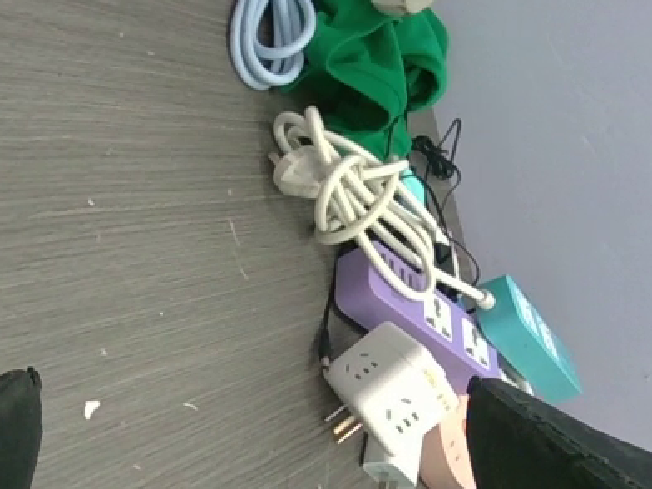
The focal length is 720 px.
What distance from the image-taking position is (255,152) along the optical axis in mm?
471

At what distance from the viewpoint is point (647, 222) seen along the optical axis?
2.326 feet

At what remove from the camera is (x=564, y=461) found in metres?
0.103

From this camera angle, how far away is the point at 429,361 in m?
0.441

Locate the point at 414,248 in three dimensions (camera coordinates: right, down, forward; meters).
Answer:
(0.061, 0.004, 0.516)

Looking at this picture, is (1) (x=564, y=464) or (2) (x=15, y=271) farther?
(2) (x=15, y=271)

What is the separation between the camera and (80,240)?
13.05 inches

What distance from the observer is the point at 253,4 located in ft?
1.596

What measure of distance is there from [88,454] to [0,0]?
21.1cm

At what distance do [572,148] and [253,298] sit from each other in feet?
1.422

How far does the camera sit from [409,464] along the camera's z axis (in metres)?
0.491

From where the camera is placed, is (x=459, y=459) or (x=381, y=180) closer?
(x=381, y=180)

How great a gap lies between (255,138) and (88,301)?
18.8 centimetres

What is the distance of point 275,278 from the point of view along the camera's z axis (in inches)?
17.99

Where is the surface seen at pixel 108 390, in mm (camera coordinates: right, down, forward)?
(-101, 68, 323)

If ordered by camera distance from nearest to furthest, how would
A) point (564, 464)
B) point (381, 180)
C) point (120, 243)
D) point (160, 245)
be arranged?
point (564, 464) → point (120, 243) → point (160, 245) → point (381, 180)

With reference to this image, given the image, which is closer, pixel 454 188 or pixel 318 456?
pixel 318 456

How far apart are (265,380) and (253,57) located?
206 mm

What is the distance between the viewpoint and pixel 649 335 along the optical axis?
71.3cm

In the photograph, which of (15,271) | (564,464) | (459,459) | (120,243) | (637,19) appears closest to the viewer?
(564,464)

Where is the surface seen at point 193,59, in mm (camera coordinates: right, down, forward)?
(-81, -111, 440)

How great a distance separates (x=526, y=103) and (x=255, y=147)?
383mm

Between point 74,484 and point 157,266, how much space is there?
12.1cm
